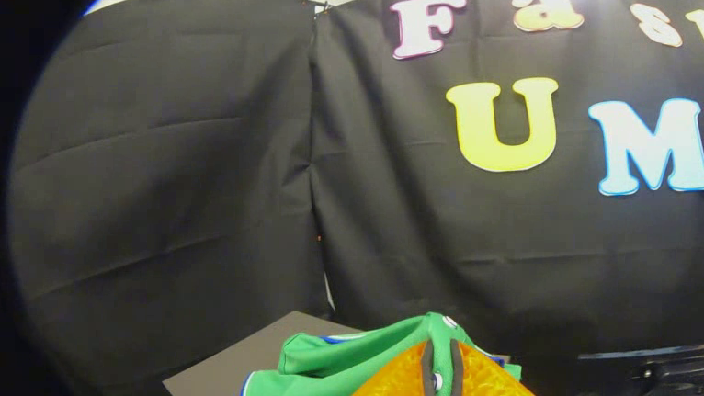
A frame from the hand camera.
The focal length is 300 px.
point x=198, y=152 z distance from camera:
75.9cm.
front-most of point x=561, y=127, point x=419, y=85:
Point x=561, y=127.
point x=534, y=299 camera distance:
69.5cm.
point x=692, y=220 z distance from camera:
40.8cm.
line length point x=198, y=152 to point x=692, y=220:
138.8cm.
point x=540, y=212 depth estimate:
70.1cm.
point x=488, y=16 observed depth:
78.6cm.
